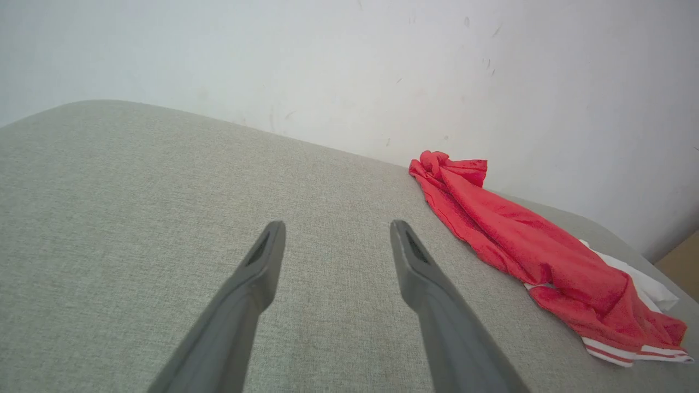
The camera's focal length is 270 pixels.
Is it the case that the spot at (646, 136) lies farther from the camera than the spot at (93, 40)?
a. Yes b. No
a
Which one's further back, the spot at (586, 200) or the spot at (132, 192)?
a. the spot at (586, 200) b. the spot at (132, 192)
a
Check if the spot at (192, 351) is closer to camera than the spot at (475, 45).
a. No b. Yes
b
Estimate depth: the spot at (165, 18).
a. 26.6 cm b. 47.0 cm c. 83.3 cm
b
